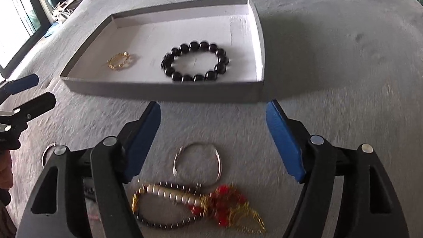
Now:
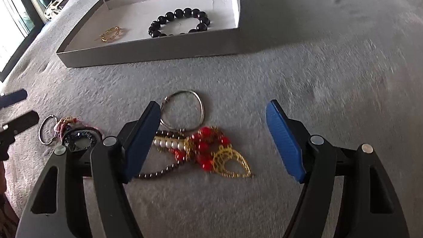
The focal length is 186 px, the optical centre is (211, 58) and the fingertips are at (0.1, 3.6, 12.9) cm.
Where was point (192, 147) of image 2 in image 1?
[209, 204]
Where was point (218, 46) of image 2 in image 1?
[239, 97]
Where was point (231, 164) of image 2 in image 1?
[247, 220]
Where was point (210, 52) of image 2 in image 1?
[229, 100]
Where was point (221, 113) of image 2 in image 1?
[239, 169]
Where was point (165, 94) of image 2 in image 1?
[180, 144]
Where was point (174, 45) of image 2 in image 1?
[191, 92]
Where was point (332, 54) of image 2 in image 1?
[352, 104]
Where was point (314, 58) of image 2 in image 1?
[335, 109]
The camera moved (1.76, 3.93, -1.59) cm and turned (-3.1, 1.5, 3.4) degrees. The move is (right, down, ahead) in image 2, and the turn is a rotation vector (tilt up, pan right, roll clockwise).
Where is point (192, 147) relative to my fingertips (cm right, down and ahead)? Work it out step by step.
Same point in image 1: (209, 204)
Lens distortion: too large to triangulate
Depth by eye ≈ 13.5 cm
Right of the camera ≈ -1.5 cm
Down from the camera ≈ 7.0 cm
From the fingertips = (right, down, depth) - fingertips = (-1.5, 7.0, 13.5) - (0.1, 3.6, 12.9) = (-1.6, 3.4, 0.6) cm
Would the fingertips close on that exact spot? no
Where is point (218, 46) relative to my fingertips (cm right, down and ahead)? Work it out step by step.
Same point in image 1: (239, 97)
Lens distortion: small
With the camera's turn undone = (239, 97) rotated by (3.1, -1.5, -3.4) degrees = (236, 85)
Parallax in y = 85 - 46 = 39 px
Pixels from centre = 85 - 58 = 27 px
Depth = (focal length * move down - pixels from centre * move ahead) / parallax = (186 * 3.93 - 27 * (-1.59)) / 39 = (730.98 - (-42.93)) / 39 = 773.91 / 39 = 19.8 cm
Right of the camera = (x - centre x) * depth / focal length = (218 - 211) * 19.8 / 186 = 0.7 cm
Down from the camera = (y - centre y) * depth / focal length = (46 - 58) * 19.8 / 186 = -1.3 cm
From the fingertips = (right, down, depth) - fingertips = (0.7, -1.3, 19.8) - (0.1, 3.6, 12.9) = (0.6, -4.9, 6.9) cm
Would the fingertips close on that exact spot? no
